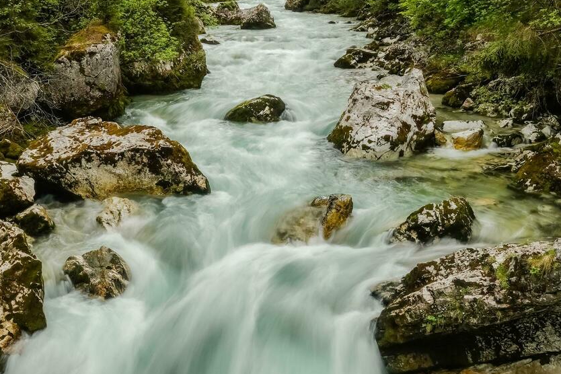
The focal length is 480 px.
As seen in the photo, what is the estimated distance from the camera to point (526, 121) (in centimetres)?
1257

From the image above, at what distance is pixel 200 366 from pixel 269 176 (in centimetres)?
503

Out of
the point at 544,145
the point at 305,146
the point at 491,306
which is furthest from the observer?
the point at 305,146

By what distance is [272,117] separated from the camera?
44.1ft

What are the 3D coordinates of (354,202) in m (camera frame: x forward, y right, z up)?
(9.26, 1.33, -0.29)

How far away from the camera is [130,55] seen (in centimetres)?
1361

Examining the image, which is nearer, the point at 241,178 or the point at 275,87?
the point at 241,178

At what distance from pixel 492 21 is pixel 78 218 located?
37.9ft

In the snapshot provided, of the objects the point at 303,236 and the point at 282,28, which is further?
the point at 282,28

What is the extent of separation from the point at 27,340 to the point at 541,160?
920 centimetres

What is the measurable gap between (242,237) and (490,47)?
819 centimetres

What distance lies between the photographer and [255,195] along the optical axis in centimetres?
995

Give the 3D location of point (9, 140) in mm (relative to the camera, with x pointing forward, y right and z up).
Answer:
(9537, -5712, 987)

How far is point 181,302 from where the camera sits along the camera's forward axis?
743 centimetres

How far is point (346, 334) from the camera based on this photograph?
6.60 meters

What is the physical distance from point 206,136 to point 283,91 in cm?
463

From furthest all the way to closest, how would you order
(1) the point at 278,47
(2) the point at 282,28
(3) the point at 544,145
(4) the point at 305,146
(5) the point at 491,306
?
1. (2) the point at 282,28
2. (1) the point at 278,47
3. (4) the point at 305,146
4. (3) the point at 544,145
5. (5) the point at 491,306

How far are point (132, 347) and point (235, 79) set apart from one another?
1219cm

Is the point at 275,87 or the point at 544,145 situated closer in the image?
the point at 544,145

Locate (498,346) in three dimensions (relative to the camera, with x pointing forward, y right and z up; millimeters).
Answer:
(5668, 2339, -1736)

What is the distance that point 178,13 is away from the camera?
15588 mm

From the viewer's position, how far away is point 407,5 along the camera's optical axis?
17.3 metres

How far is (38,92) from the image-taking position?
1077 centimetres
